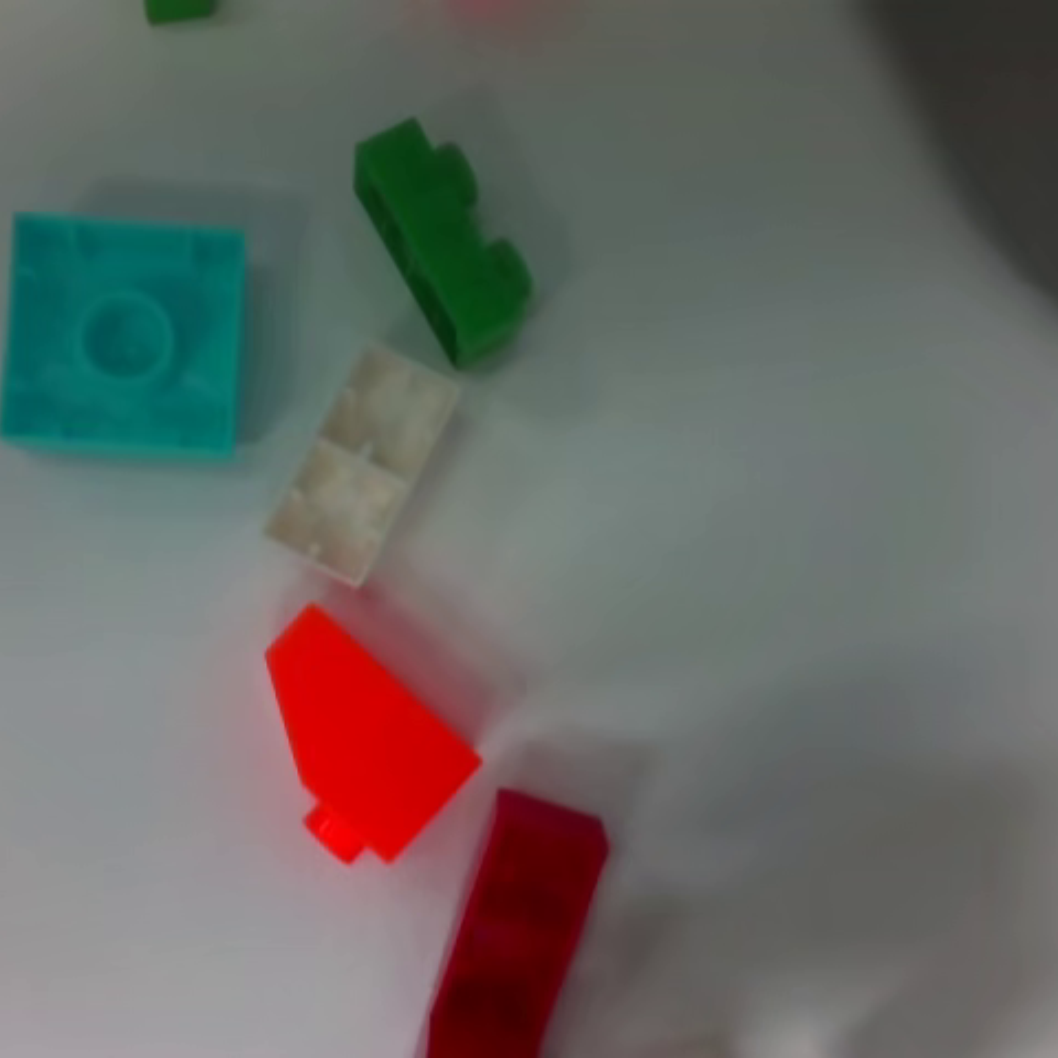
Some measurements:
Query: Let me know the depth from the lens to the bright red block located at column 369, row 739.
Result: around 17.9 cm
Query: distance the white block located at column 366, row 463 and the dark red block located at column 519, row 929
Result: around 6.6 cm
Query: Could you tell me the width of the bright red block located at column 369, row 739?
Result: around 1.9 cm
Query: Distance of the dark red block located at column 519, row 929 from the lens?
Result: around 18.0 cm
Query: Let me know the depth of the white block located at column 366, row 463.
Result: around 18.5 cm
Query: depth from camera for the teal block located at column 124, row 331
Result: around 18.6 cm
